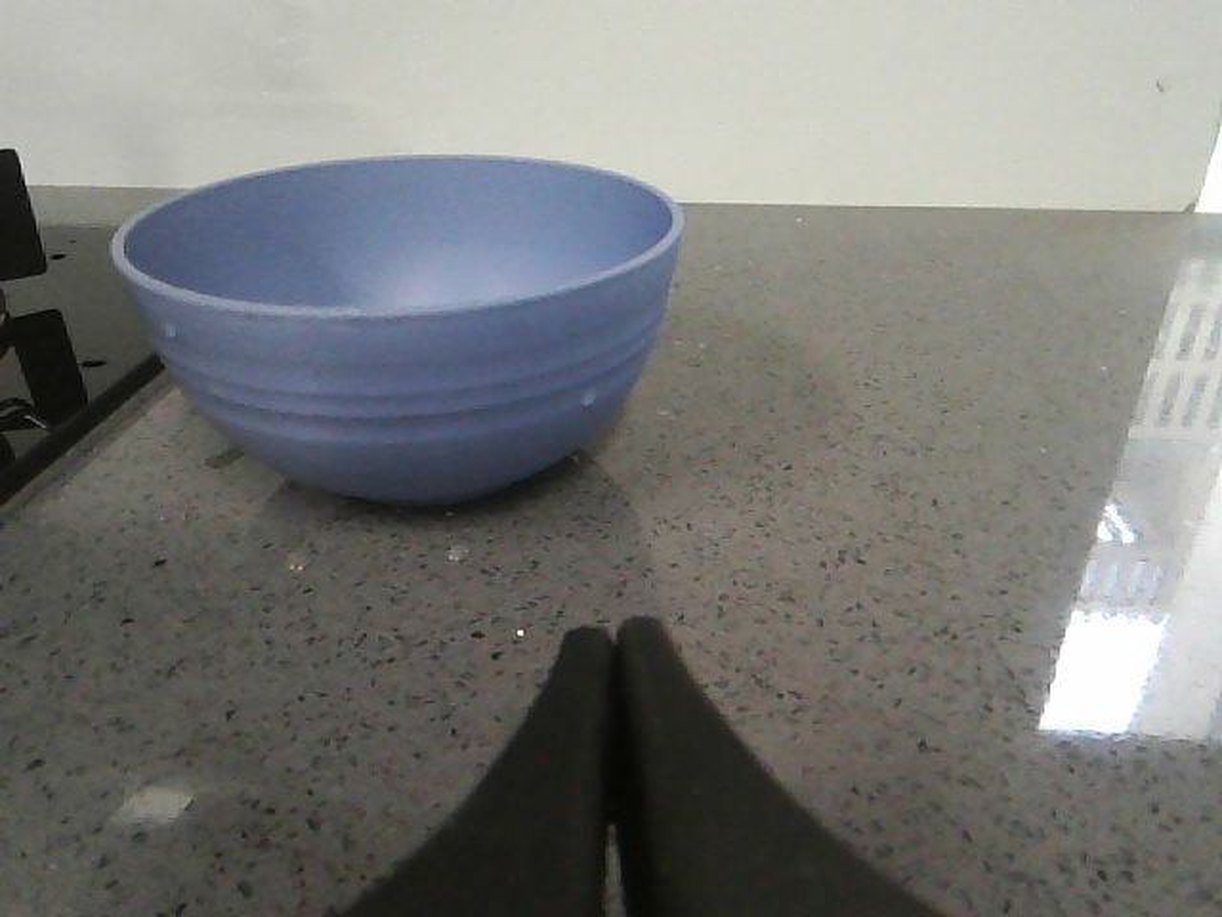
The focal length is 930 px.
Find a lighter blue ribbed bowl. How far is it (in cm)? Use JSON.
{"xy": [398, 316], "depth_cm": 19.4}
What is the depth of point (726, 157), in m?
0.556
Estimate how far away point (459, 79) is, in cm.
54.2
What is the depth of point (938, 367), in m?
0.351
